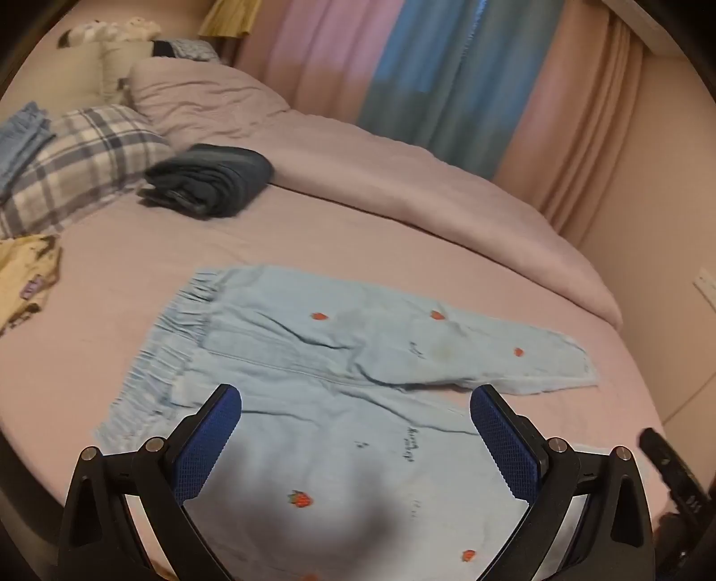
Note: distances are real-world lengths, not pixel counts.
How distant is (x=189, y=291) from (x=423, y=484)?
26.5cm

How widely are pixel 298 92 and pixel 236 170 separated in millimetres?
1000

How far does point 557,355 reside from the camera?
341 mm

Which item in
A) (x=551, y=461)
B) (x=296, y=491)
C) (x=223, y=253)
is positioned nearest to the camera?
(x=551, y=461)

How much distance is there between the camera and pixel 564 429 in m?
0.235

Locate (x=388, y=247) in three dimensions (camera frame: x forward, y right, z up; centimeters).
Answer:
(44.4, 5.1, 9.7)

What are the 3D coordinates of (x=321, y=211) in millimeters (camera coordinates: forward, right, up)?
(486, -66, 175)

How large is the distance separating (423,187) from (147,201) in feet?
1.826

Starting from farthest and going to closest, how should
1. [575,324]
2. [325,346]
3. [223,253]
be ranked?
1. [575,324]
2. [223,253]
3. [325,346]

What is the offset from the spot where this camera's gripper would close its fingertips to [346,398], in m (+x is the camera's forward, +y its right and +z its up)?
(0.081, -0.008, -0.038)

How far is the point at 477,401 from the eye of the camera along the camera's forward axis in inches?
4.00

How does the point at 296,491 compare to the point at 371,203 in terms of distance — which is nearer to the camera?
the point at 296,491

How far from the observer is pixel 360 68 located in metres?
0.890

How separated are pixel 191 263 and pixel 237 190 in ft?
0.496

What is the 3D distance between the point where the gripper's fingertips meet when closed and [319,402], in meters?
0.086

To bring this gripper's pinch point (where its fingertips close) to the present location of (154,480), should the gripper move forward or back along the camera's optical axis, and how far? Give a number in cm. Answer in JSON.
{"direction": "back", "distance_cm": 8.4}

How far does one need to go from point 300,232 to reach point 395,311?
200 mm

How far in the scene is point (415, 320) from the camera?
30.0 centimetres

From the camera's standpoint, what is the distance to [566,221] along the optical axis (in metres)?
0.999

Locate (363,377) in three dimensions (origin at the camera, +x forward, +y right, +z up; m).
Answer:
(0.230, 0.005, -0.060)

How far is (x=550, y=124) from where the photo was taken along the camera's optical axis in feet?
2.863

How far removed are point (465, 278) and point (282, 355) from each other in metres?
0.340

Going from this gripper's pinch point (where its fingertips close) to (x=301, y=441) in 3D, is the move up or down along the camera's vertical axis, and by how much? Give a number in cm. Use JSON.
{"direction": "down", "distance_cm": 5.8}

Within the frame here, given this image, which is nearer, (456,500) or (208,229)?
(456,500)

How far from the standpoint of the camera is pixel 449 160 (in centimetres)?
108.2

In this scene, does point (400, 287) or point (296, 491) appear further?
point (400, 287)

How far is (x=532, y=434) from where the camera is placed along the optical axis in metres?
0.070
